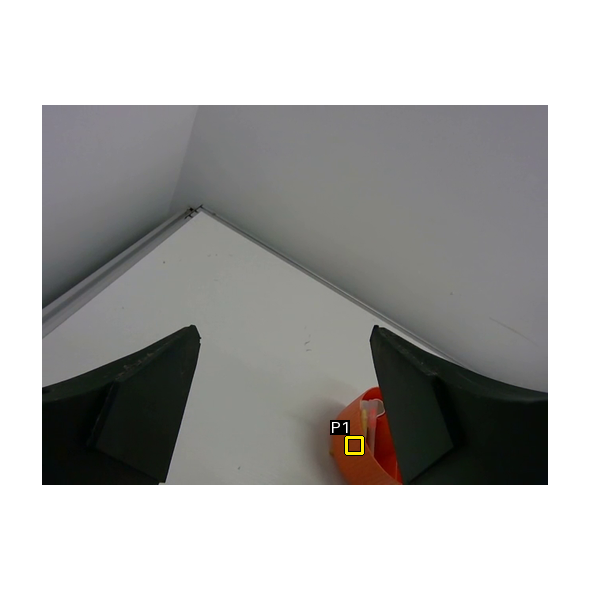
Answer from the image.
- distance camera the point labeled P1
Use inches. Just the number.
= 17.1
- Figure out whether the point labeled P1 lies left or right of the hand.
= right
